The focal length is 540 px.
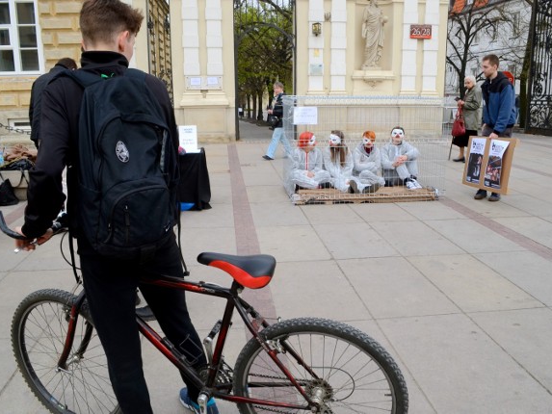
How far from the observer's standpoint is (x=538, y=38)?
57.3ft

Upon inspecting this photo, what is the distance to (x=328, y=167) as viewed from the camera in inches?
315

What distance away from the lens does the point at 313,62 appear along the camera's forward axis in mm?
15079

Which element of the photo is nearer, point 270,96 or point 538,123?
point 538,123

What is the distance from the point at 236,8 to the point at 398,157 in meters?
11.3

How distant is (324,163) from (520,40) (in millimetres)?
24823

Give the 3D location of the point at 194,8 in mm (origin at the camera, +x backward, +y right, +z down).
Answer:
(-14284, -2155, -5241)

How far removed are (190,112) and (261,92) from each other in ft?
58.6

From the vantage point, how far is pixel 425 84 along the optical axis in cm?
1581

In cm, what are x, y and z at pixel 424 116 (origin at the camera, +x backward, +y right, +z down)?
(-1246, 343, -208)

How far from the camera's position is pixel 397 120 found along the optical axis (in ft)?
32.5

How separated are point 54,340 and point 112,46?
185 centimetres

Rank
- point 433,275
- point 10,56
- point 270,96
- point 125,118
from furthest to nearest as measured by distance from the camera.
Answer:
point 270,96
point 10,56
point 433,275
point 125,118

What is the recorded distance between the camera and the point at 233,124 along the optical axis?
15301 millimetres

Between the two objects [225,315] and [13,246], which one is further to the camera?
[13,246]

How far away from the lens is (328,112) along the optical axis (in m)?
14.5

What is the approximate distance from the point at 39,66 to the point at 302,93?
700 cm

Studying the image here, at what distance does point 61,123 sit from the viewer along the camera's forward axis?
2.07 metres

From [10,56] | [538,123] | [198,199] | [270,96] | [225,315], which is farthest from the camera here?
[270,96]

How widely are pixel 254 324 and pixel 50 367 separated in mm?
1579

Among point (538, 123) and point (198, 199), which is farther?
point (538, 123)

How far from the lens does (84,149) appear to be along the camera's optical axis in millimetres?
2062

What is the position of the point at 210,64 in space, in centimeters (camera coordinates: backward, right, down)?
(-1465, -177, -387)
